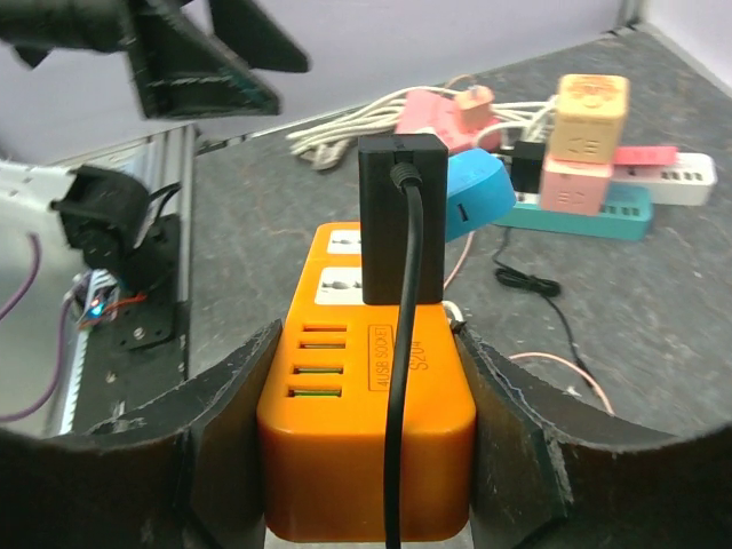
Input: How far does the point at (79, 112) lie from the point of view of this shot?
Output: 74.8 centimeters
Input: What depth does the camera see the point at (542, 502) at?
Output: 6.8 centimeters
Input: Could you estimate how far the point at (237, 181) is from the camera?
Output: 68.9 centimeters
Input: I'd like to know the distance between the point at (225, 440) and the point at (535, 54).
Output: 88.5 centimeters
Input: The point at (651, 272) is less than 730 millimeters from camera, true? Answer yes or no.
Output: Yes
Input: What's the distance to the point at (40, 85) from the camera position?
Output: 70.8 centimeters
